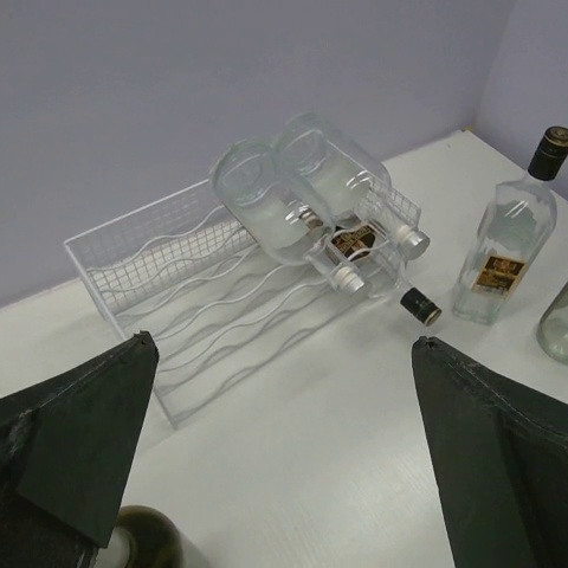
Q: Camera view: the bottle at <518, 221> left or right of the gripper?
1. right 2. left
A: 1
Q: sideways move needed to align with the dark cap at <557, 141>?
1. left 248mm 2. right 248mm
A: 2
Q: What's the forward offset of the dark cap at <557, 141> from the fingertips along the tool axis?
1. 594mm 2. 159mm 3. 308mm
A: 3
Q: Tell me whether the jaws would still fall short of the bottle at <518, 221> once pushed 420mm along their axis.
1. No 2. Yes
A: 1
